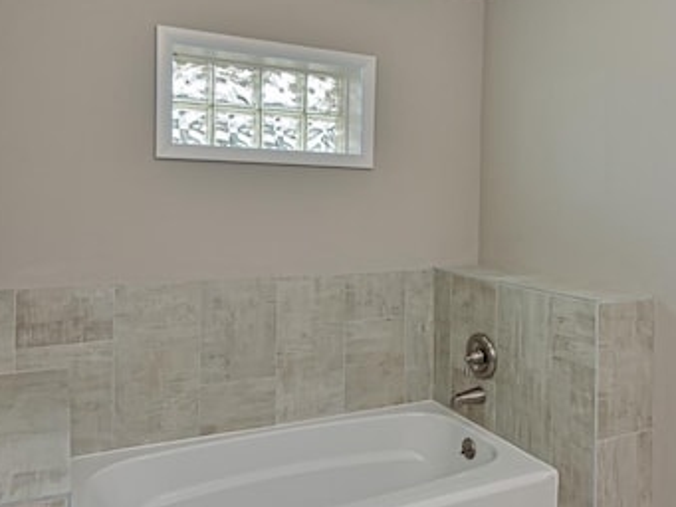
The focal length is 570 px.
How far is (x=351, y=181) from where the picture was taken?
2655 mm

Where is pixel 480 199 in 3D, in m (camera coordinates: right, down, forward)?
(0.72, -0.28, 2.98)

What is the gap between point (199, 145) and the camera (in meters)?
2.31

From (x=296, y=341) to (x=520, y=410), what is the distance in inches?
37.9

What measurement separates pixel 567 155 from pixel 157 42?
174cm

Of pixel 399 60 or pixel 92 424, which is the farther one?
pixel 399 60

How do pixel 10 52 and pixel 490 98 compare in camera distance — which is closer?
pixel 10 52

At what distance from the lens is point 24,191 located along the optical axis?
6.64 feet

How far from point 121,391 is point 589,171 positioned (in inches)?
81.2

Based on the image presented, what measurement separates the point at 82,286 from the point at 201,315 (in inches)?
18.8

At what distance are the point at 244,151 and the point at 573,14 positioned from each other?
147 centimetres

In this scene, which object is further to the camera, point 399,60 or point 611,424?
point 399,60

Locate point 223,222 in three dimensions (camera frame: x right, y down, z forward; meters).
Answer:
(-0.49, -0.13, 2.37)

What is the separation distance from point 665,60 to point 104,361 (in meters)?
2.32

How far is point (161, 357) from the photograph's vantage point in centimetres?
226

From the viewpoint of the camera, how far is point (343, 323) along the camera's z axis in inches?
104

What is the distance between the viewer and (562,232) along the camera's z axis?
8.24 feet

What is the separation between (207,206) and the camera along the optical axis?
2341mm

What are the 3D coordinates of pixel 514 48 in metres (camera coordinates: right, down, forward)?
(0.82, -0.96, 2.77)

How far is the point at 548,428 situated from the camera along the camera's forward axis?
2178mm

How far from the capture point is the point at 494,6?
2.89 meters
